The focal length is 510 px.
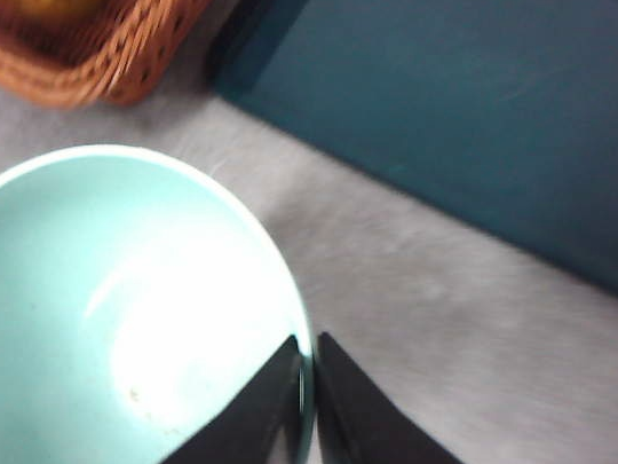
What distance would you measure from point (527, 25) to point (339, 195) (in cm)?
13.4

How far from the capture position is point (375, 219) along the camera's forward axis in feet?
0.85

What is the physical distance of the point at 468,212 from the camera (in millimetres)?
249

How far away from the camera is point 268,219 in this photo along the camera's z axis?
0.27 meters

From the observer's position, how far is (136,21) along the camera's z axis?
23.9 centimetres

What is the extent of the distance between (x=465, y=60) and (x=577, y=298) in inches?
5.21

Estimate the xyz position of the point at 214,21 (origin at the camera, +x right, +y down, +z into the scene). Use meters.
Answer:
(-0.057, -0.127, 0.309)

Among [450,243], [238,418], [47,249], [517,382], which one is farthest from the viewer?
[450,243]

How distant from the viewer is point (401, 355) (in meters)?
0.24

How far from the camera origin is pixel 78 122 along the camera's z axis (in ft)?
1.00

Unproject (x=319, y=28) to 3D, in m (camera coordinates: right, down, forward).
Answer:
(0.006, -0.116, 0.293)

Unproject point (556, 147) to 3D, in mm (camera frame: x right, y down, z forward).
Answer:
(121, -41, 253)

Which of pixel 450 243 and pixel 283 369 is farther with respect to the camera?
pixel 450 243

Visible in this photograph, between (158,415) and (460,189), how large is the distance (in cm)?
16.9

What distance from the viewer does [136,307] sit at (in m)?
0.17

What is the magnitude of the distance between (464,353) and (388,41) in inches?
6.64

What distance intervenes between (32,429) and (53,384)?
0.56 inches

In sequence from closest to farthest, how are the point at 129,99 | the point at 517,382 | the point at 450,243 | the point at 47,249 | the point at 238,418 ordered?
the point at 238,418
the point at 47,249
the point at 517,382
the point at 450,243
the point at 129,99

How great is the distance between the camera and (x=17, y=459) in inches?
6.12

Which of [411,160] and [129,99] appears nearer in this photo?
[411,160]

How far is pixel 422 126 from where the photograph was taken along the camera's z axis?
0.27m

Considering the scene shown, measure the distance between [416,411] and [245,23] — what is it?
0.23 meters

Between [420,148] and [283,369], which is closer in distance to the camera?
[283,369]
